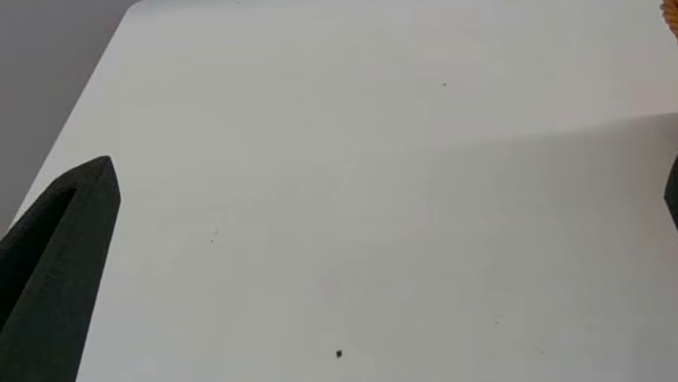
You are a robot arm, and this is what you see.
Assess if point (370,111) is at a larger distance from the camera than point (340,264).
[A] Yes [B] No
A
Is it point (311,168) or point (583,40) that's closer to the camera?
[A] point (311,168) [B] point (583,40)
A
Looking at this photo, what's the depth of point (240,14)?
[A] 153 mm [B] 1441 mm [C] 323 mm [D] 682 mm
D
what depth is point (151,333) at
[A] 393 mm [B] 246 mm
A
